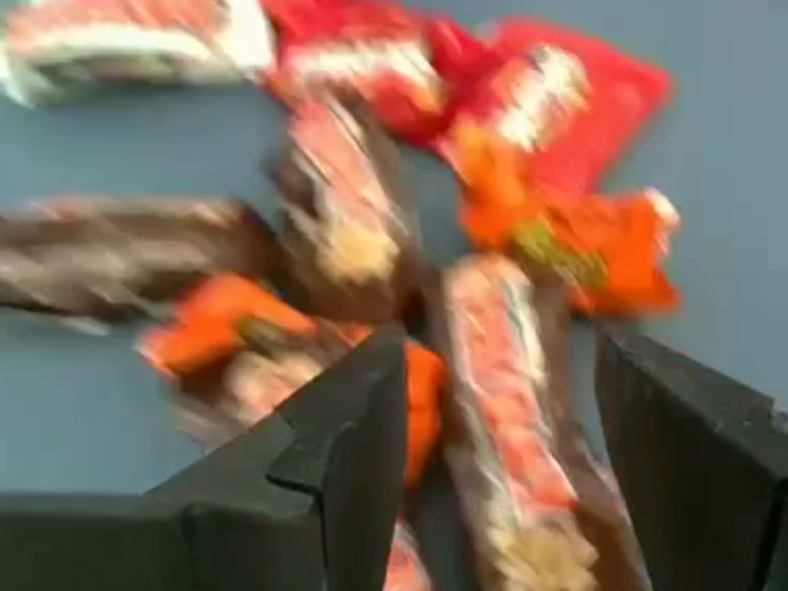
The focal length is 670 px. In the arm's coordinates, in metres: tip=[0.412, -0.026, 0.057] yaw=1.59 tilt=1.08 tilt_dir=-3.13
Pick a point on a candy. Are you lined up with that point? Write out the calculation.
Candy: pixel (487, 358)
Going straight down, the gripper lands at: (489, 461)
Offset right in the picture ~ 0.000 m
Offset up in the picture ~ 0.022 m
Picture right, in the arm's axes = (cos(yaw), sin(yaw)) = (cos(1.59), sin(1.59)) = (-0.019, 1.000)
Picture up, in the arm's axes = (-sin(yaw), cos(yaw)) = (-1.000, -0.019)
Move = offset right * picture right + offset up * picture up = 0.000 * (-0.019, 1.000) + 0.022 * (-1.000, -0.019) = (-0.022, 0.000) m
Goal = tip + move = (0.412, -0.026) + (-0.022, 0.000) = (0.390, -0.026) m
Distance to move = sqrt((-0.022)**2 + 0.000**2) = 0.022 m
Lined up (within 0.02 m)? 0.022 >= 0.02, so no
